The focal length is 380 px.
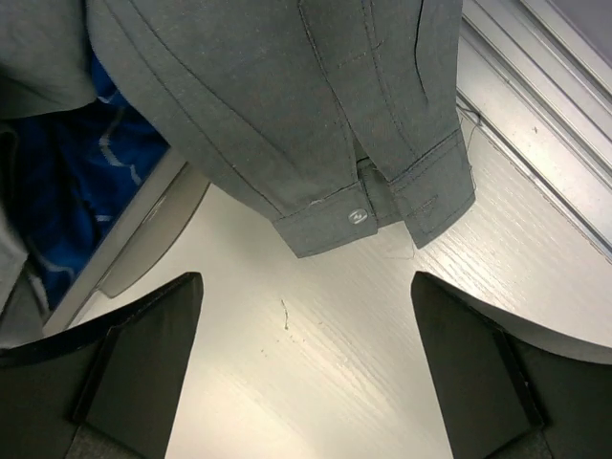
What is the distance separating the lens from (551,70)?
201 millimetres

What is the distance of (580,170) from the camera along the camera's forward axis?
0.211m

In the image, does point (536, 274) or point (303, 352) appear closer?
point (536, 274)

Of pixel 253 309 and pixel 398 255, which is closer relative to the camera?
pixel 398 255

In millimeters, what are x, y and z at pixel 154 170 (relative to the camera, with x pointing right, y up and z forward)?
(-70, 29, 169)

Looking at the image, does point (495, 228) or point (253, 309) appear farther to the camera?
point (253, 309)

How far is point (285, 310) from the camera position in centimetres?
26.0

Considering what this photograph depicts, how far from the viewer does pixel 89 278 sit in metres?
0.192

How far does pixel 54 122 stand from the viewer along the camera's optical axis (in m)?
0.169

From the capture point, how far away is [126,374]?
0.090m

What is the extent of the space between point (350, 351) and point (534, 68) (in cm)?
20.4

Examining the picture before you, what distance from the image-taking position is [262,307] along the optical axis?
0.262m

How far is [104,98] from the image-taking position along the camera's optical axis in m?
0.159

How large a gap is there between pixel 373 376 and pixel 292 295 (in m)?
0.080

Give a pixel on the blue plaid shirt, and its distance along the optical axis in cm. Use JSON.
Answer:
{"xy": [57, 182], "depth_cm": 17.4}

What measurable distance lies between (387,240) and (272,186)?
3.69 inches

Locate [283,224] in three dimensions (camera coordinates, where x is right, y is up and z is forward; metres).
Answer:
(-0.014, 0.005, 0.203)

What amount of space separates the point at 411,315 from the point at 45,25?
0.234 metres
